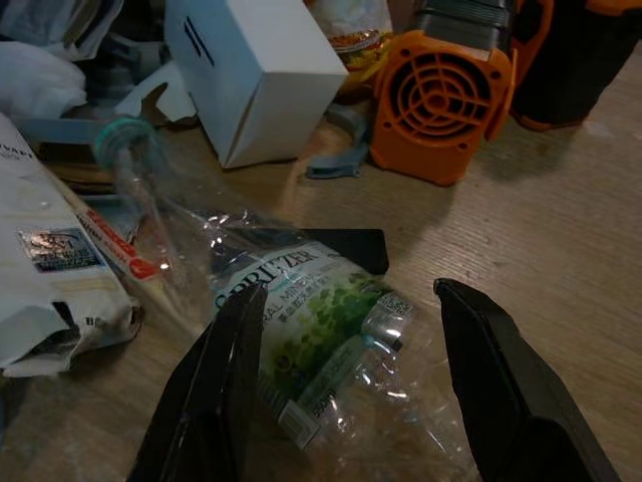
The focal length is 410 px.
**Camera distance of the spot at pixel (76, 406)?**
The distance between the lens and the spot at pixel (76, 406) is 5.4 in.

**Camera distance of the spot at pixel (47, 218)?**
The distance between the lens and the spot at pixel (47, 218) is 5.9 in.

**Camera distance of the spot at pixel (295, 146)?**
The distance between the lens and the spot at pixel (295, 146) is 8.1 in.

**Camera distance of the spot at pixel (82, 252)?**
The distance between the lens and the spot at pixel (82, 252) is 5.9 in.

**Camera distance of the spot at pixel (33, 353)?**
The distance between the lens and the spot at pixel (33, 353) is 4.7 in.

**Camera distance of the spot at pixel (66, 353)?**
The distance between the lens and the spot at pixel (66, 353) is 4.9 in.

